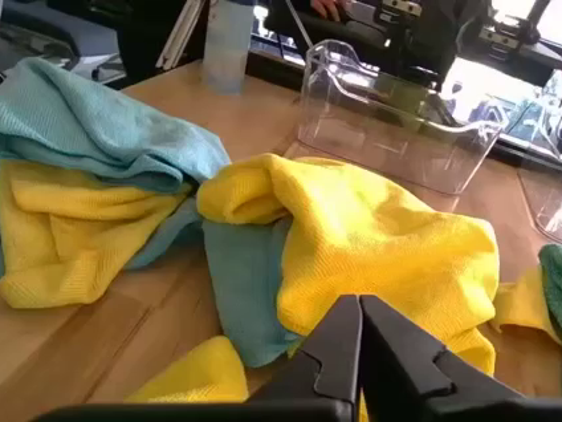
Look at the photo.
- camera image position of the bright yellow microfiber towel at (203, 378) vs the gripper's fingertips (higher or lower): Lower
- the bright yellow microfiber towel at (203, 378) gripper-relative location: 7.3 cm to the left, 9.1 cm down and 8.8 cm forward
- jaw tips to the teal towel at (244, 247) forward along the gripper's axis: 16.9 cm
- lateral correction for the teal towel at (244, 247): Left
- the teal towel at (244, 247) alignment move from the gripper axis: 6.3 cm to the left and 4.9 cm down
